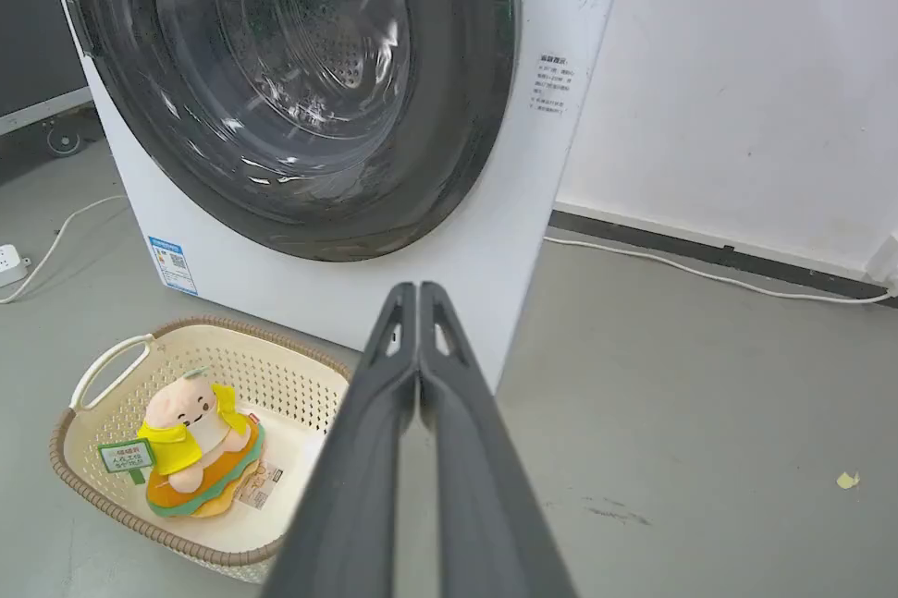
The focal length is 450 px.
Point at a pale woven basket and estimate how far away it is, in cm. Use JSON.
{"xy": [287, 378], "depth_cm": 59.7}
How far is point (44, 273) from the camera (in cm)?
87.4
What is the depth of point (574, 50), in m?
0.362
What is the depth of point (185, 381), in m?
0.502
